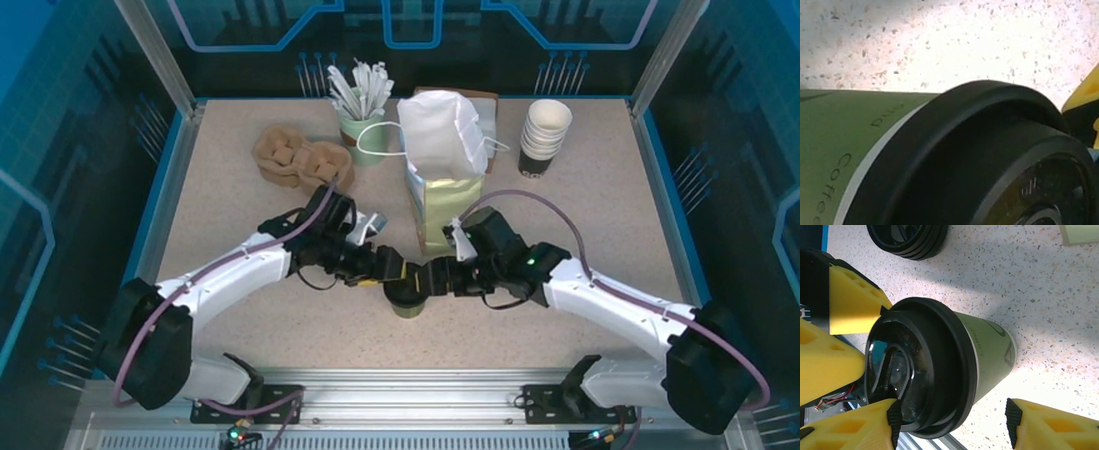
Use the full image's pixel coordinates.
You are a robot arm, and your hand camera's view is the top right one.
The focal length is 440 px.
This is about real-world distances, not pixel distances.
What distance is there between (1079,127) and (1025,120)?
0.194ft

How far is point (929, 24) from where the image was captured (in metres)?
0.236

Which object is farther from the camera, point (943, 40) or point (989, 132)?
point (943, 40)

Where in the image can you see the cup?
(802,198)

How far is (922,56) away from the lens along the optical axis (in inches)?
9.29

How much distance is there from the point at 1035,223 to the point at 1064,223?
13 millimetres

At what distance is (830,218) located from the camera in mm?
95

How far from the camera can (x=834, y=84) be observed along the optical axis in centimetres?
19.8

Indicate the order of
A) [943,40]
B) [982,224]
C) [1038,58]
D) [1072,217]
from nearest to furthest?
1. [982,224]
2. [1072,217]
3. [943,40]
4. [1038,58]

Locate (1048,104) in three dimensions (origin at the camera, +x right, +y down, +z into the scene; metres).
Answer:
(0.026, -0.002, 0.116)

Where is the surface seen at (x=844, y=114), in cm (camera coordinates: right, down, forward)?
(-2.9, 0.1, 12.1)

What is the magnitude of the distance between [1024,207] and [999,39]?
199 millimetres

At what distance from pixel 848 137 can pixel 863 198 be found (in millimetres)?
26

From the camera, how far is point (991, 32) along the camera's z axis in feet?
0.909

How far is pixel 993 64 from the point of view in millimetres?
282

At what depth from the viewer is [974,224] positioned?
3.24 inches

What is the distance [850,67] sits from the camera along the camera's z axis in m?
0.203

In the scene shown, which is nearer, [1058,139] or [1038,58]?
[1058,139]
